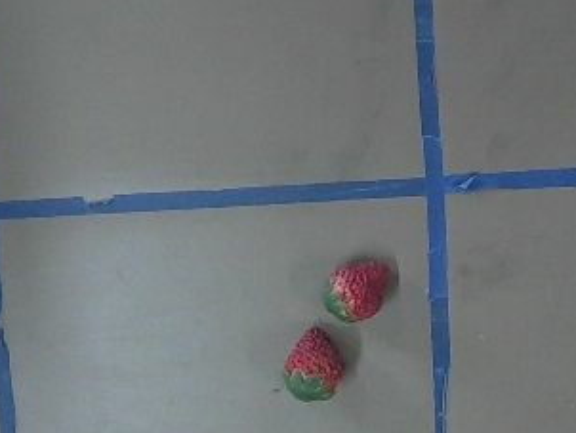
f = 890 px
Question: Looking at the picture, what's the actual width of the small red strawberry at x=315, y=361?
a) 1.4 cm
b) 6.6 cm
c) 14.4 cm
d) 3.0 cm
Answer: d

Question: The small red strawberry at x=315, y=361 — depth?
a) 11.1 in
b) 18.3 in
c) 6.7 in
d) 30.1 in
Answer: b

